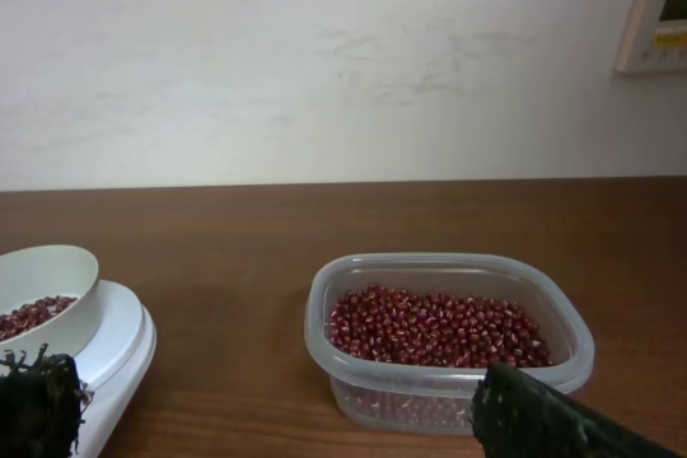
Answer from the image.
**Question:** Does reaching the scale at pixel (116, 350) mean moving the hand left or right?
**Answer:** Left

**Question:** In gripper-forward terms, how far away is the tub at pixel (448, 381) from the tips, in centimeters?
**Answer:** 8.8 cm

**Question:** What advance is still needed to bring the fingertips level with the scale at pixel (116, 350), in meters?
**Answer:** 0.163 m

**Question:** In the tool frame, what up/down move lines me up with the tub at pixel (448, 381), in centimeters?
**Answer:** 8.8 cm down

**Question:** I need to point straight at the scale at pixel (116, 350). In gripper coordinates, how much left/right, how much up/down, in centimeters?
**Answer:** 12.3 cm to the left, 13.4 cm down

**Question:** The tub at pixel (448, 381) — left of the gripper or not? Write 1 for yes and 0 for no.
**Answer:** 0

